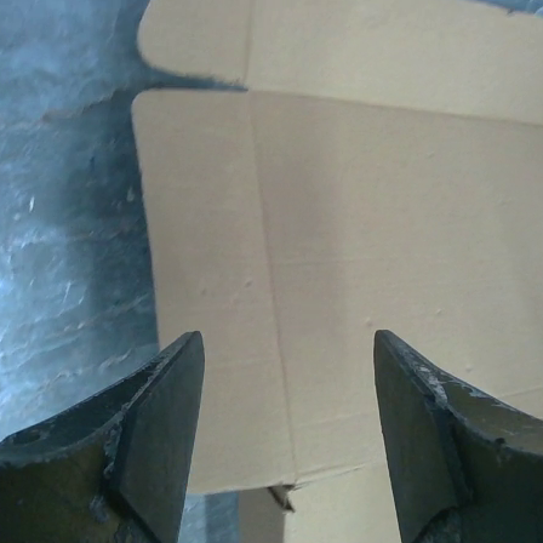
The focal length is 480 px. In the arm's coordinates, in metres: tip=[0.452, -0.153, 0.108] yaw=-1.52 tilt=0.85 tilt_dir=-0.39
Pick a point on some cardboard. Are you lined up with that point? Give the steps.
Cardboard: pixel (332, 204)
Where the gripper would land if it went straight down: (223, 308)
Gap right in the picture ≈ 0.065 m
Gap up in the picture ≈ 0.045 m
Picture right, in the arm's axes = (cos(yaw), sin(yaw)) = (cos(-1.52), sin(-1.52)) = (0.051, -0.999)
Picture up, in the arm's axes = (-sin(yaw), cos(yaw)) = (0.999, 0.051)
Move = gap right * picture right + gap up * picture up = 0.065 * (0.051, -0.999) + 0.045 * (0.999, 0.051) = (0.048, -0.063) m
New position = tip + move = (0.452, -0.153) + (0.048, -0.063) = (0.500, -0.216) m
Distance to move = sqrt(0.048^2 + (-0.063)^2) = 0.079 m
Lined up (within 0.02 m)? 0.079 >= 0.02, so no
